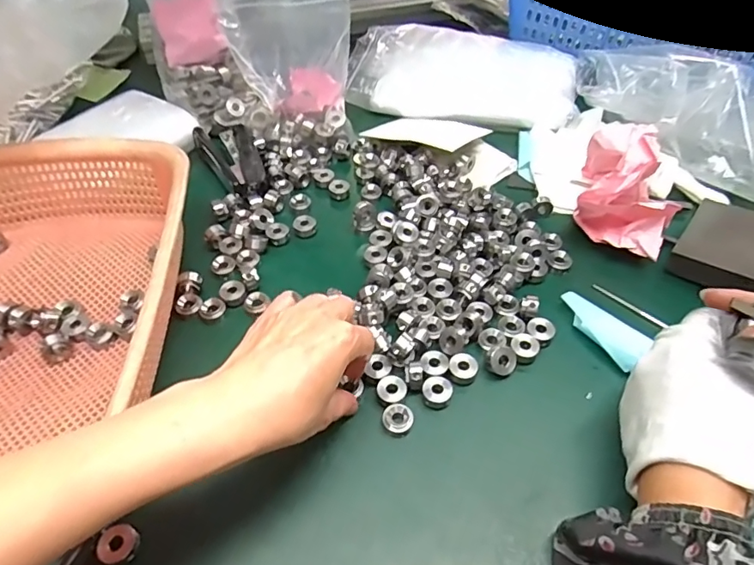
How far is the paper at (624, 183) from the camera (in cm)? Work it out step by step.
Endpoints: (632, 123), (632, 253)
Actual size: about 10.7 cm
Size in the image = 253 - 123 = 130 px
Focal length: about 510 px
Distance = focal length * actual size / size in the image = 510 * 10.7 / 130 = 42.0 cm
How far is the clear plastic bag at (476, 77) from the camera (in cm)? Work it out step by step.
Endpoints: (348, 63), (576, 90)
Actual size: about 26.0 cm
Size in the image = sqrt((576 - 348)^2 + (90 - 63)^2) = 230 px
Distance = focal length * actual size / size in the image = 510 * 26.0 / 230 = 57.7 cm
